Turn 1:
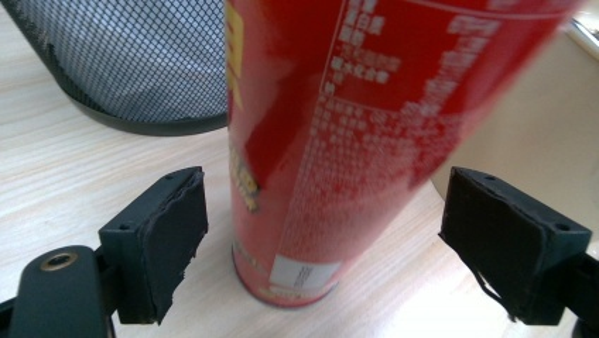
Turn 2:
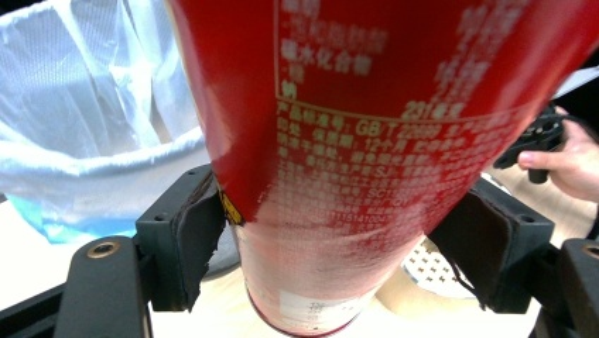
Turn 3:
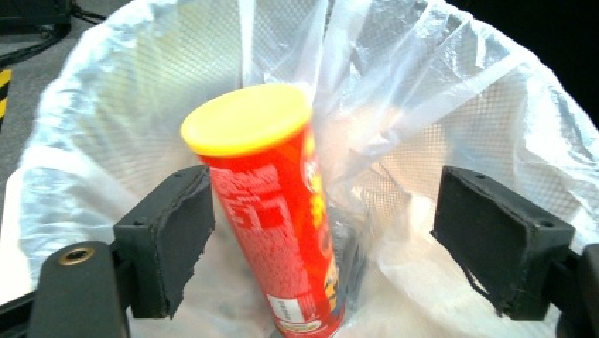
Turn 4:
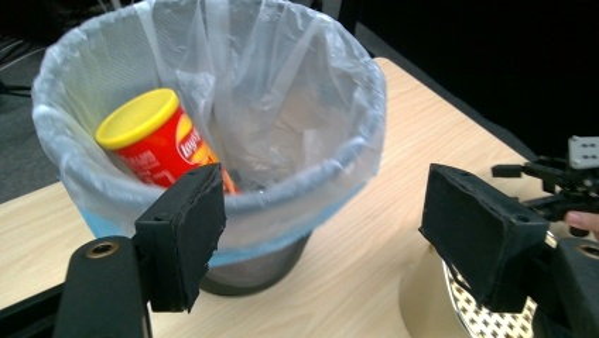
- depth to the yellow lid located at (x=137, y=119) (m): 0.236
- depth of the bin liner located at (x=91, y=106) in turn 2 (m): 0.310
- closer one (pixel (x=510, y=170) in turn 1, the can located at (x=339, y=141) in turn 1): can located at (x=339, y=141) in turn 1
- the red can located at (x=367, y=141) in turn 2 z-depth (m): 0.047
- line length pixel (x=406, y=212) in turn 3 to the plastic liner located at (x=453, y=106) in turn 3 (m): 0.093
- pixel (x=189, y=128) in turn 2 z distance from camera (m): 0.379
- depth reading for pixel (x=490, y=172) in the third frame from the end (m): 0.512
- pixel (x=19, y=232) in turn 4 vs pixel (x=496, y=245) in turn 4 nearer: pixel (x=496, y=245) in turn 4
